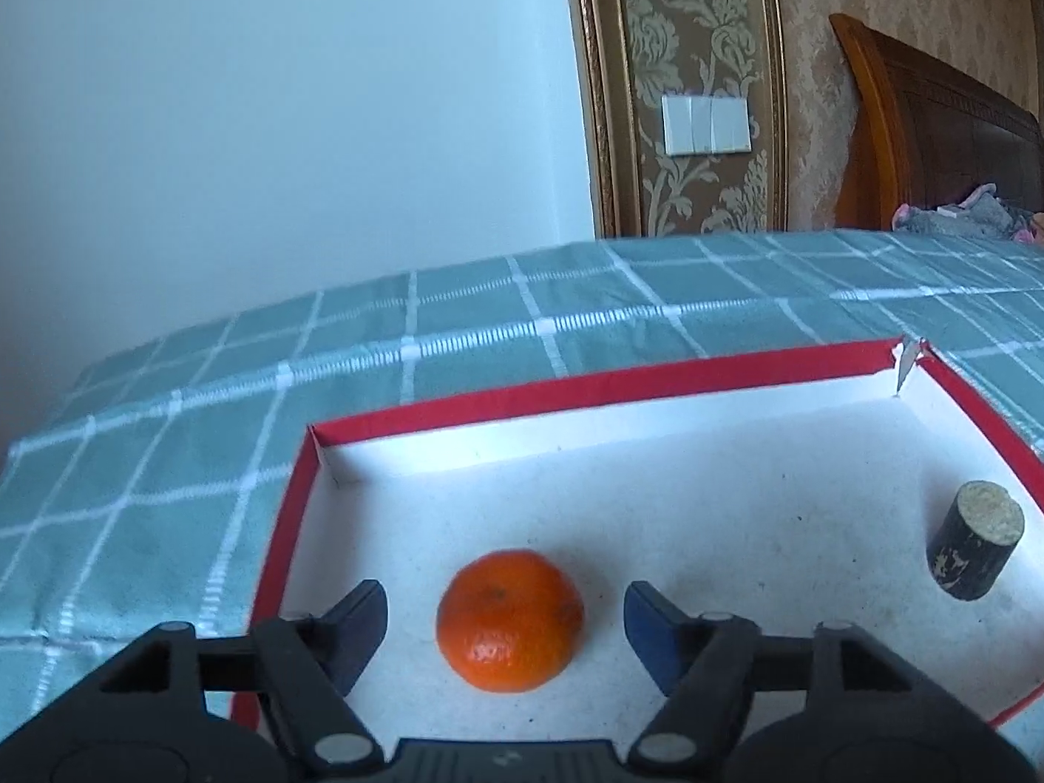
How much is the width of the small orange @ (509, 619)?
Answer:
Roughly 4.4 centimetres
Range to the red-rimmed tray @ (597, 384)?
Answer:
Roughly 24.5 centimetres
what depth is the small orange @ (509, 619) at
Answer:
Roughly 15.0 centimetres
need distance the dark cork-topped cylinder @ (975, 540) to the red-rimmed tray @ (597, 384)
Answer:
Roughly 17.5 centimetres
